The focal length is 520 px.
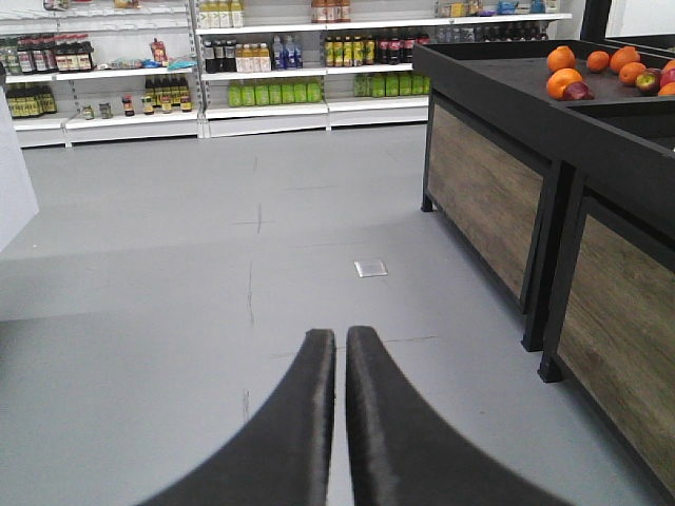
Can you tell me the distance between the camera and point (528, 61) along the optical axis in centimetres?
219.8

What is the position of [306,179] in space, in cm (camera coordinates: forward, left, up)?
(302.3, 16.8, 32.7)

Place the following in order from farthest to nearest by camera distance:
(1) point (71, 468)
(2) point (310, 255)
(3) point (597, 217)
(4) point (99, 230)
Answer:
1. (4) point (99, 230)
2. (2) point (310, 255)
3. (1) point (71, 468)
4. (3) point (597, 217)

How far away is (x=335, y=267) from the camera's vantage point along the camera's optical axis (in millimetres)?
2086

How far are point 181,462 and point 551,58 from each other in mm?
1757

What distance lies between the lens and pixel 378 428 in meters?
0.078

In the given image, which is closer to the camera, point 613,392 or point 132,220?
point 613,392

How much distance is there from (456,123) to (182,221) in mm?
1355

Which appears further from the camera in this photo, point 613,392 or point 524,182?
point 524,182

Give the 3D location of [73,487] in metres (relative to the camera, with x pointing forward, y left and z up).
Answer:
(1.220, 0.606, -0.583)

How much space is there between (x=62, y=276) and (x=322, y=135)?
220.8cm

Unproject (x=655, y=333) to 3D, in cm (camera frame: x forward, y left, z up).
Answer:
(99.3, -60.4, -18.4)

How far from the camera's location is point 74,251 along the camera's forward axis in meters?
2.288

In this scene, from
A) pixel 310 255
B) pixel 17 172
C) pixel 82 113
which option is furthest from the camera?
pixel 82 113

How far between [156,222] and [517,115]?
1.798 metres

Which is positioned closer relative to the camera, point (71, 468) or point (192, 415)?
point (71, 468)

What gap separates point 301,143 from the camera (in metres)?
3.676

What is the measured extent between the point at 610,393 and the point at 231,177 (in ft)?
7.805

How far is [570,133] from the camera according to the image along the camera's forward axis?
44.75 inches

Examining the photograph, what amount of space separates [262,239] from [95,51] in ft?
8.371

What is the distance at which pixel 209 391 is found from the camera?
1.481 meters

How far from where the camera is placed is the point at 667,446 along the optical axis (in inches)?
38.84

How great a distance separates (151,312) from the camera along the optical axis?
1.843 m
